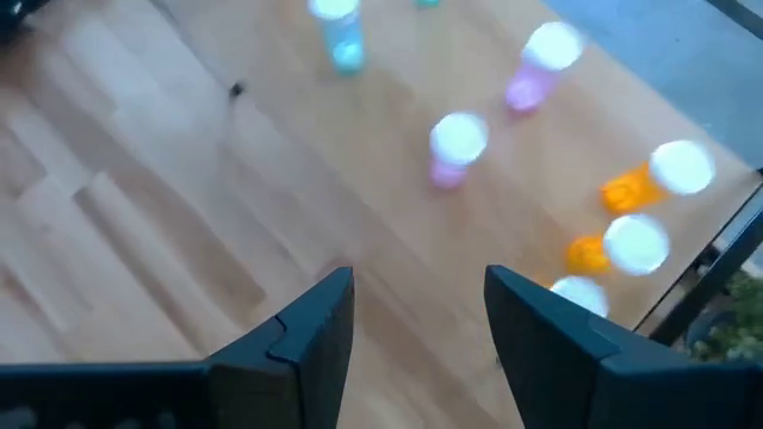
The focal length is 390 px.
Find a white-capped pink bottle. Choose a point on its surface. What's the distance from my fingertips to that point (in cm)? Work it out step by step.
Where the fingertips would meet: at (426, 281), depth ≈ 10.9 cm
White-capped pink bottle: at (554, 47), depth ≈ 20.2 cm
Forward = object depth − fingertip depth = 20.2 − 10.9 = 9.3 cm
Right of the fingertips ≈ 7.7 cm
Down from the fingertips ≈ -10.7 cm
Straight-line distance = √(forward² + right² + down²) = √(9.3² + 7.7² + (-10.7)²) = 16.1 cm
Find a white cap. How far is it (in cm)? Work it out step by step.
Position in the image: (637, 242)
Edge pixels: (613, 221), (658, 266)
Apparent size = √((658 − 613)² + (266 − 221)²) = 64 px
True size ≈ 2.8 cm
Distance from the camera = focal length × true size / apparent size = 390 × 2.8 / 64 = 17.1 cm
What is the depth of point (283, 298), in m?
0.39
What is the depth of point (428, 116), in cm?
26.4
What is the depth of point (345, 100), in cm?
26.7
